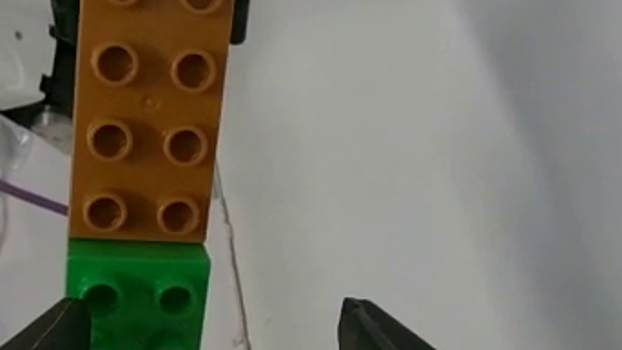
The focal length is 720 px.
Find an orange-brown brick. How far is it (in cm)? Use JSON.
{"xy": [155, 2], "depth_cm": 14.4}
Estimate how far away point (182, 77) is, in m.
0.15
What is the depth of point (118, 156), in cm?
14.7
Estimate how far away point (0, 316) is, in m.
0.95
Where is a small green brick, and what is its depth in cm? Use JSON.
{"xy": [144, 289], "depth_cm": 15.2}
